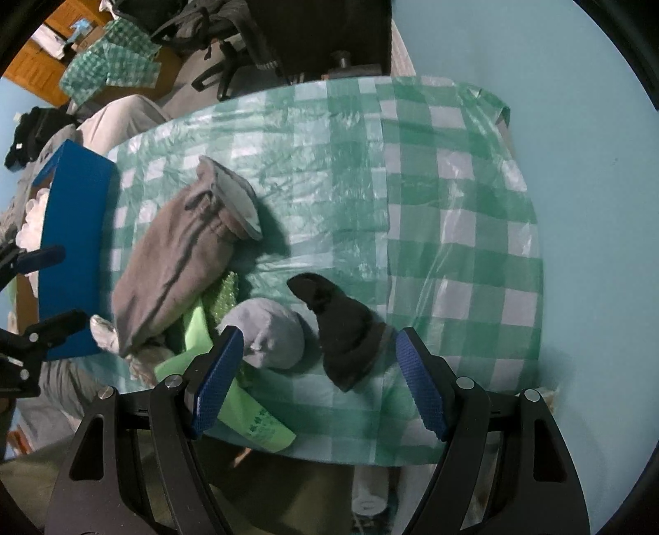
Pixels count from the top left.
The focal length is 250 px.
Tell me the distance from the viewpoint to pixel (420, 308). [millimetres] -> 191 millimetres
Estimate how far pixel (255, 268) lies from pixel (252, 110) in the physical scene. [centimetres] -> 18.0 centimetres
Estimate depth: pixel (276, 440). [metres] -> 0.190 metres
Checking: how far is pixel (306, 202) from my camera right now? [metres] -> 0.220 metres
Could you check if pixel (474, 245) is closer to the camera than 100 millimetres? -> No
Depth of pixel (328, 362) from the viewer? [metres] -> 0.174 metres
